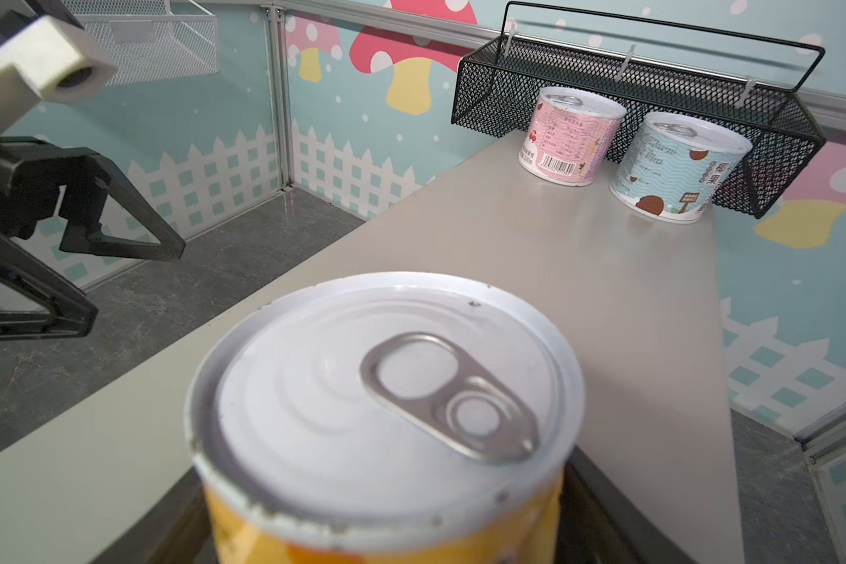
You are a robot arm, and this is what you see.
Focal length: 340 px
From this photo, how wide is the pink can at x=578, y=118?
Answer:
0.069 m
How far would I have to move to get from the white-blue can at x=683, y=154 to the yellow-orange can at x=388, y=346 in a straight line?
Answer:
0.301 m
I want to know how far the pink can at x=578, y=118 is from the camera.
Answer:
0.286 m
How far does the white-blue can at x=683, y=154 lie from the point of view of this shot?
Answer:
0.261 m
